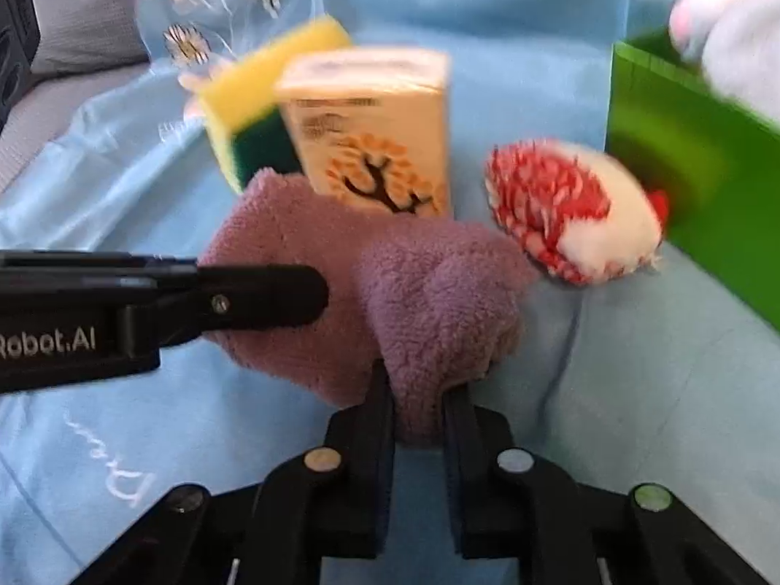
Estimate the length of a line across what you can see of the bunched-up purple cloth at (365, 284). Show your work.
Physical size ~ 6.3 cm
Endpoints: (315, 394), (398, 214)
Size in the image = sqrt((398 - 315)**2 + (394 - 214)**2) = 198 px
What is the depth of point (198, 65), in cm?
40.1
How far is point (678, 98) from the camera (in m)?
0.12
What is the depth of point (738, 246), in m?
0.13
